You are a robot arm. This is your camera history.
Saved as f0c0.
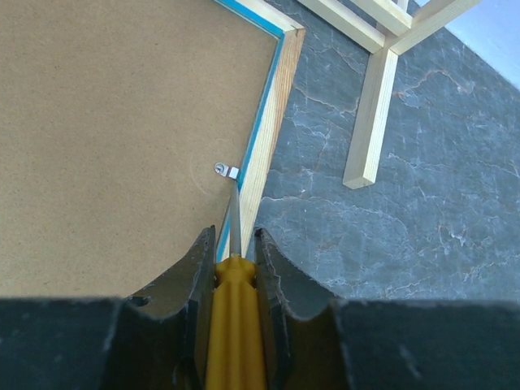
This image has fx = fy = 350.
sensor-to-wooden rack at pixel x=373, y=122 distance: 275 mm
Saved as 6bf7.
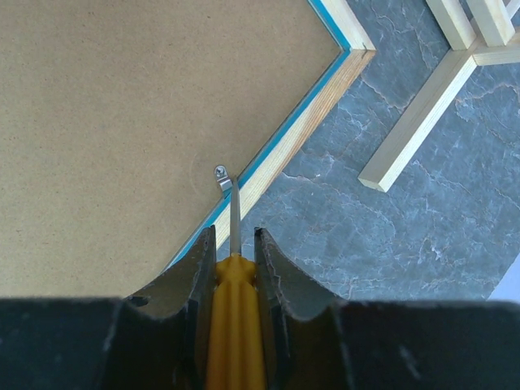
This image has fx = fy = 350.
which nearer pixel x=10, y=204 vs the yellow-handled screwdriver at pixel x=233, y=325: The yellow-handled screwdriver at pixel x=233, y=325
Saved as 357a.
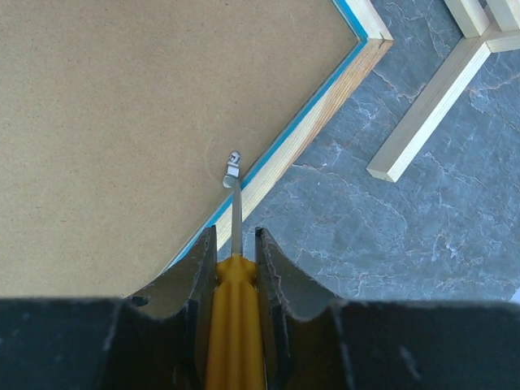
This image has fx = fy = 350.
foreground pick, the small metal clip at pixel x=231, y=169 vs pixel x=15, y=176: Pixel x=15, y=176
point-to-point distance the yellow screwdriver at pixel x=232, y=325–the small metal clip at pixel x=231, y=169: 138 mm
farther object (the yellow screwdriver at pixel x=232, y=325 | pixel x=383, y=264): Pixel x=383, y=264
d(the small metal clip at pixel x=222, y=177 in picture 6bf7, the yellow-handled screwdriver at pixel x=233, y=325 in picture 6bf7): 136 mm
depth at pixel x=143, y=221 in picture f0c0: 191 mm
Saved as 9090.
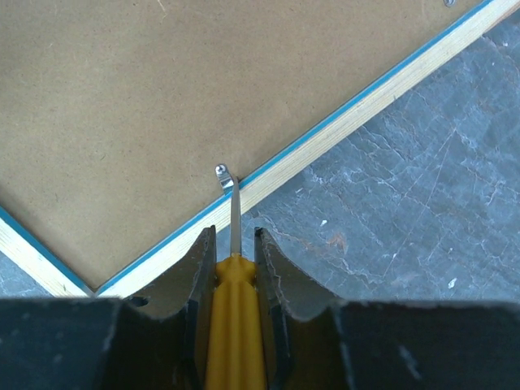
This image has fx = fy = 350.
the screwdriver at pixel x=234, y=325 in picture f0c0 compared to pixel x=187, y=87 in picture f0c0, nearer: The screwdriver at pixel x=234, y=325 in picture f0c0
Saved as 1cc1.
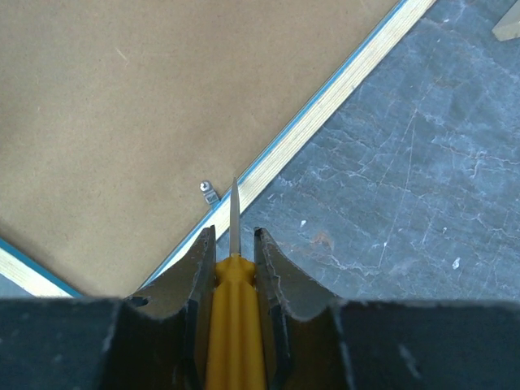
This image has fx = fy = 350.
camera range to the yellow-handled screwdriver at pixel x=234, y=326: 93 mm
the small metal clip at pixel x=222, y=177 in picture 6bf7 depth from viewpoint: 217 mm
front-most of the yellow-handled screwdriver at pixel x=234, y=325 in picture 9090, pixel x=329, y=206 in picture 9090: The yellow-handled screwdriver at pixel x=234, y=325 in picture 9090
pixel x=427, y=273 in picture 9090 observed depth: 303 mm
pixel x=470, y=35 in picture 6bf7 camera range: 274 mm
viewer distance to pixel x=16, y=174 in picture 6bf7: 165 mm
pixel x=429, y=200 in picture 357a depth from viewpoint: 313 mm
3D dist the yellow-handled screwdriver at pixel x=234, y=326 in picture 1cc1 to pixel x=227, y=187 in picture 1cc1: 154 mm
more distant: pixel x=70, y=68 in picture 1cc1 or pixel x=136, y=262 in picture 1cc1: Pixel x=136, y=262 in picture 1cc1
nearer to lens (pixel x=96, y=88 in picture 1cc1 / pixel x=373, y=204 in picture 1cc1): Pixel x=96, y=88 in picture 1cc1
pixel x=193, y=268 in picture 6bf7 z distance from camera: 96 mm
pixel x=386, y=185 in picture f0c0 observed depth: 301 mm
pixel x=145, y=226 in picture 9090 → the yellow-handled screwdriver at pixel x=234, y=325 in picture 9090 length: 143 mm
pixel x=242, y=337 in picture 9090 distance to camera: 89 mm
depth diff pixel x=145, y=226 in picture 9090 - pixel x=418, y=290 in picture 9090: -89 mm
